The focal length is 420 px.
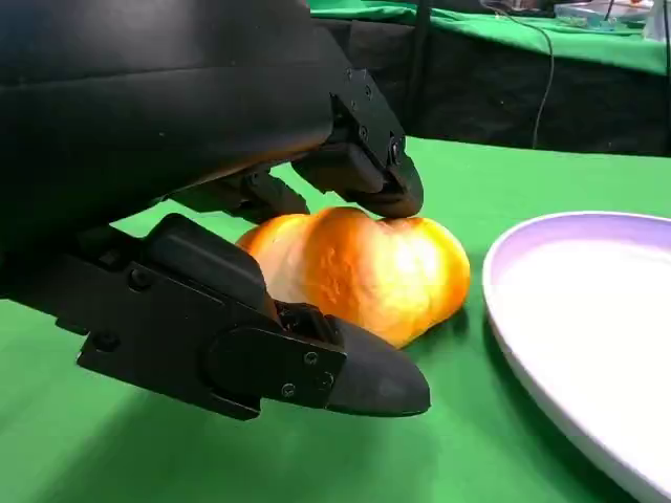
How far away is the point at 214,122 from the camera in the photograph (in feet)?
0.217

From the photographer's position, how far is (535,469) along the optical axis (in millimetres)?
128

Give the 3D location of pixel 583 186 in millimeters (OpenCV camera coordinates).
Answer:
(205, -57, 347)

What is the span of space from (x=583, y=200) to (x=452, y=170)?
107 millimetres

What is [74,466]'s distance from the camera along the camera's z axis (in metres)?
0.124

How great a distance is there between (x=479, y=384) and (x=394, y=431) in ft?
0.134

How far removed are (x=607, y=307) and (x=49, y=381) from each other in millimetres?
242

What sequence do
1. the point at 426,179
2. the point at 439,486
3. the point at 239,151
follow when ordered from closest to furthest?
1. the point at 239,151
2. the point at 439,486
3. the point at 426,179

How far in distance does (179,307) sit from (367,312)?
0.068 m

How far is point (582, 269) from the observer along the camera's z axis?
0.226 meters

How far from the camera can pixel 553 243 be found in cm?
23.2

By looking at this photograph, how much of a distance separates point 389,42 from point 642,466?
754 mm

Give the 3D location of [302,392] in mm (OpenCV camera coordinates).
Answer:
(-9, 31, 91)

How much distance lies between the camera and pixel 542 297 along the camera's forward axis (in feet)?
0.667

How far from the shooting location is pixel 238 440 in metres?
0.133

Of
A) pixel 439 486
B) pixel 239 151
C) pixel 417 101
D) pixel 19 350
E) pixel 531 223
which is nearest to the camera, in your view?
pixel 239 151

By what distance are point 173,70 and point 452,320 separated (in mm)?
160

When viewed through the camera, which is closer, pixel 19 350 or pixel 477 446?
pixel 477 446

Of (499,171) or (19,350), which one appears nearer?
(19,350)

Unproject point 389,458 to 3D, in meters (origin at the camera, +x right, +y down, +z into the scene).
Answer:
(0.015, 0.065, 0.130)

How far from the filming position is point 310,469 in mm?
126

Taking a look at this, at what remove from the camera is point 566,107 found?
2.394 feet
